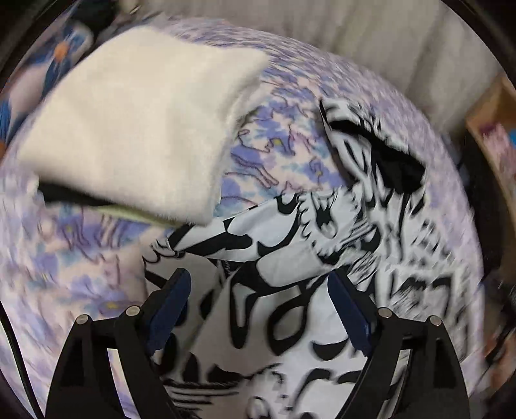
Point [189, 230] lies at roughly 17.2 centimetres from the camera.
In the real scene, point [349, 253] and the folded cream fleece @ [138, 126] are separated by 26.8 centimetres, point to point.
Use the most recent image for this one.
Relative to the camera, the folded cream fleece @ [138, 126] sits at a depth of 14.6 centimetres.
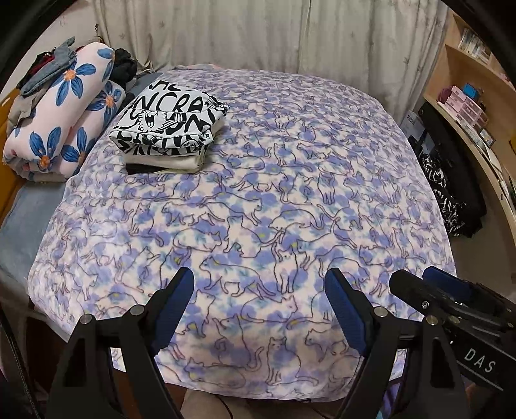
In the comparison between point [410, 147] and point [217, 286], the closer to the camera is point [217, 286].
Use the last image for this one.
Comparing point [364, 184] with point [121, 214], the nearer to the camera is point [121, 214].
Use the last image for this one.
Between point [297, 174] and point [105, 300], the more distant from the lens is point [297, 174].
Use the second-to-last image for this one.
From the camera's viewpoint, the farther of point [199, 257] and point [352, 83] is point [352, 83].
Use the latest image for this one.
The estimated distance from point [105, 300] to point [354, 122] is 110.2 centimetres.
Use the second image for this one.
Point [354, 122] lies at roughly 75.6 centimetres from the camera.
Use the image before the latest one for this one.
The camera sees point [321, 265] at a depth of 20.6 centimetres.
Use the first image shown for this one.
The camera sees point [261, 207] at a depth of 20.9 centimetres.
